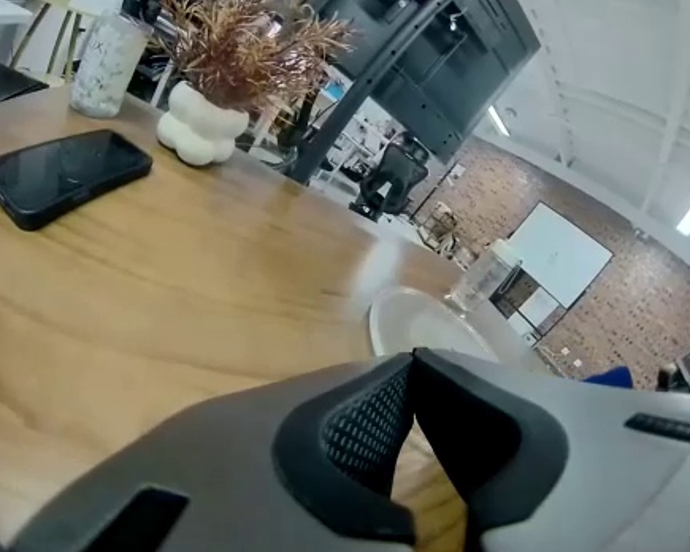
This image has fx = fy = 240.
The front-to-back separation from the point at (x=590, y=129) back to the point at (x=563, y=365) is 0.73 m.
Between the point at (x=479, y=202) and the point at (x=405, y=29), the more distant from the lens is the point at (x=479, y=202).
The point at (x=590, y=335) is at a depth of 2.09 m.
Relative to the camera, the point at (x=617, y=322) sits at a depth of 1.84 m.
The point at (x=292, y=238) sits 0.31 m from the camera.
